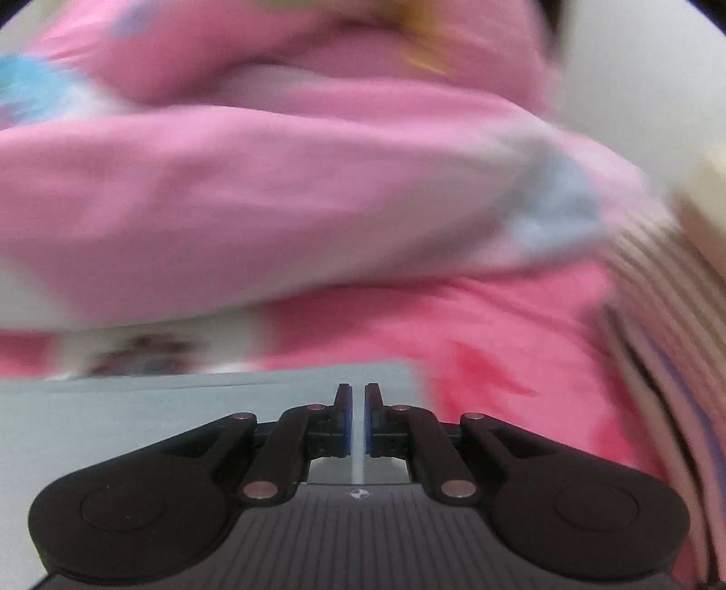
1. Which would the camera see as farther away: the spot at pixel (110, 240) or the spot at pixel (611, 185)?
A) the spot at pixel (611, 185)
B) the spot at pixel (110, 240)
A
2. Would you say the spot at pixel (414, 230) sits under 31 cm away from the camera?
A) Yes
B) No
A
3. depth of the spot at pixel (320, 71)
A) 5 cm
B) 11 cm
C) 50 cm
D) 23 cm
D
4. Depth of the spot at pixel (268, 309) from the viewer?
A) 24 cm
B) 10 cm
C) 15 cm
A
